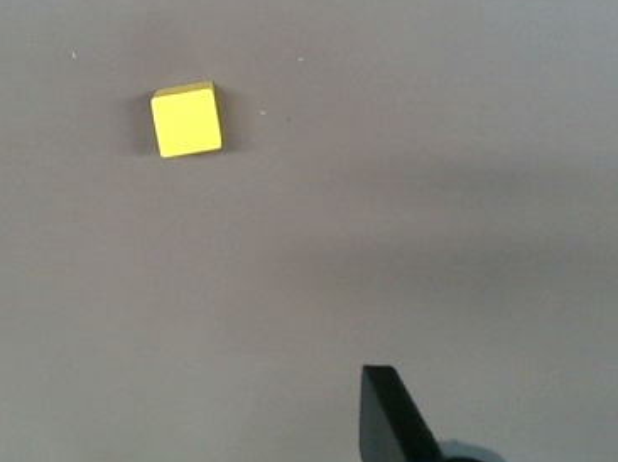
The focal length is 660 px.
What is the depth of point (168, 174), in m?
0.573
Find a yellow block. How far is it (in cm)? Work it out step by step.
Position in the image: (186, 112)
Edge pixels: (181, 87), (192, 152)
Apparent size = √((192 − 181)² + (152 − 87)²) = 66 px
Real size ≈ 5.2 cm
Distance = focal length × real size ÷ apparent size = 660 × 5.2 ÷ 66 = 52.0 cm
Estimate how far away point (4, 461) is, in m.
0.640
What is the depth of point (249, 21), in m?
0.542
